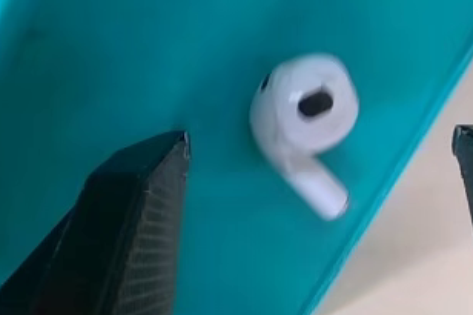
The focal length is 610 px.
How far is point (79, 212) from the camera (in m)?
0.07
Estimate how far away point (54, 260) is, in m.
0.07
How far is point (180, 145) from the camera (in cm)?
9.1
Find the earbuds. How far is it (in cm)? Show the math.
Pixel: (307, 117)
Opposite edges: (295, 189), (311, 56)
Size in the image = √((311 − 295)² + (189 − 56)²) = 134 px
Physical size ≈ 2.9 cm
Depth = focal length × physical size ÷ size in the image = 610 × 2.9 ÷ 134 = 13.2 cm
